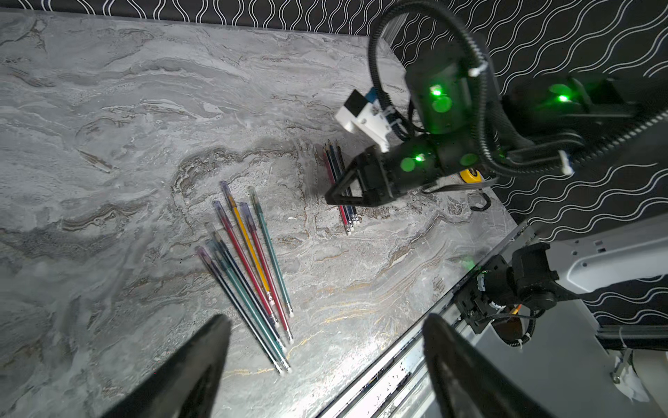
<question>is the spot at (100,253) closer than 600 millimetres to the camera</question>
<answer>yep</answer>
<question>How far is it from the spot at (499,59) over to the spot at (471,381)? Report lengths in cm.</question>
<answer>around 80.7 centimetres</answer>
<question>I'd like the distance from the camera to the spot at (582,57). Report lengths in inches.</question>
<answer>around 19.9 inches</answer>
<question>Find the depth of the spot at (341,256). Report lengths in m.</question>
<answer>around 0.405 metres</answer>
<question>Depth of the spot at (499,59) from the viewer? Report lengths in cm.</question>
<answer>around 62.9 centimetres</answer>
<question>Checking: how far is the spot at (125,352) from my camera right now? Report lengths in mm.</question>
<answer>around 257 millimetres</answer>
